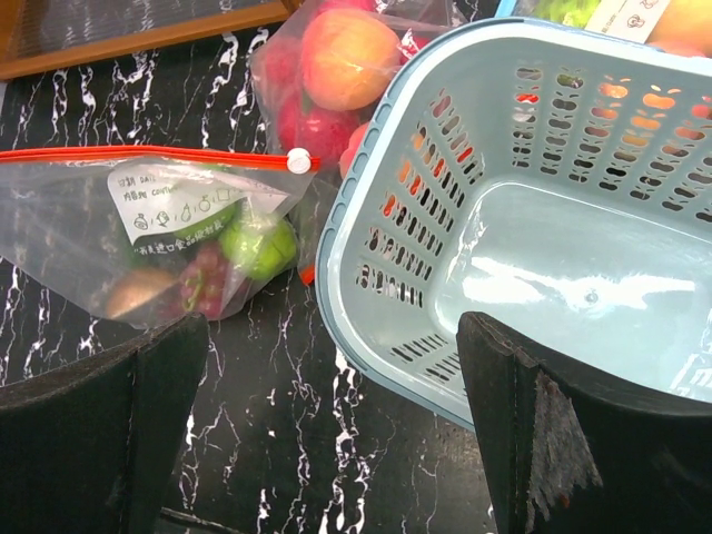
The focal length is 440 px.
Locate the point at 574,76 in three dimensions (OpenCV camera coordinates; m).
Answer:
(0.116, -0.104, 0.230)

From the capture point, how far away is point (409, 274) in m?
0.329

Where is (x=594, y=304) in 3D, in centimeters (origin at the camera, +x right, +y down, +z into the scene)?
(18.7, 2.6, 34.1)

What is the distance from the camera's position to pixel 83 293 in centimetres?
38.5

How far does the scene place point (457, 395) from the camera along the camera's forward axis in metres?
0.210

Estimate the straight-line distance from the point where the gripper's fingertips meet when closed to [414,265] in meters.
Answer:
0.189

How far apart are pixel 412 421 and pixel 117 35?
60.7cm

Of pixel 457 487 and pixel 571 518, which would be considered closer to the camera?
pixel 571 518

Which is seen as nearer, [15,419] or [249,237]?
[15,419]

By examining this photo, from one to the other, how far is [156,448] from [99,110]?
59.6cm

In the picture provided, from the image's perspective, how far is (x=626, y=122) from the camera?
247 mm

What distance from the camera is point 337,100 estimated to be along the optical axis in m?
0.334

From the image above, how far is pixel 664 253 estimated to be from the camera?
12.85 inches

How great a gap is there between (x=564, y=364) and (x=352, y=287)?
0.508 ft

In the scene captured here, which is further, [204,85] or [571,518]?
[204,85]

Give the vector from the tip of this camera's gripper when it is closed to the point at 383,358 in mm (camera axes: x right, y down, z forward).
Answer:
(21, 28, 72)

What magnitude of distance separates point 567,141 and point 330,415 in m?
0.297

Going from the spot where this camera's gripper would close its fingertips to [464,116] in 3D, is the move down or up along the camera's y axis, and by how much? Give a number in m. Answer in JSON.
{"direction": "up", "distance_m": 0.116}

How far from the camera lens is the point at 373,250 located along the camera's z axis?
0.860 ft

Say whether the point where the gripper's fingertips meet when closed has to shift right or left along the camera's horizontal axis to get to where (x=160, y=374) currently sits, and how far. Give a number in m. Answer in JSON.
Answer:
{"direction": "left", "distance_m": 0.042}

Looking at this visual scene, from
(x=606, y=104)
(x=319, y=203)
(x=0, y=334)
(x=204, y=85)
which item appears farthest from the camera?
(x=0, y=334)

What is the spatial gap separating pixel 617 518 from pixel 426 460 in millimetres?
324

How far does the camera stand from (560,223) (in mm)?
359

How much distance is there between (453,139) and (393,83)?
2.86 inches

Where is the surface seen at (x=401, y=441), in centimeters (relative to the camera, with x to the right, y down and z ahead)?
(3.8, 14.7, 37.8)

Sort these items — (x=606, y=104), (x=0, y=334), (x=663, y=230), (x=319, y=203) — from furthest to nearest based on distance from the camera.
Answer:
(x=0, y=334) → (x=319, y=203) → (x=663, y=230) → (x=606, y=104)

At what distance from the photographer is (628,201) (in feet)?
1.091
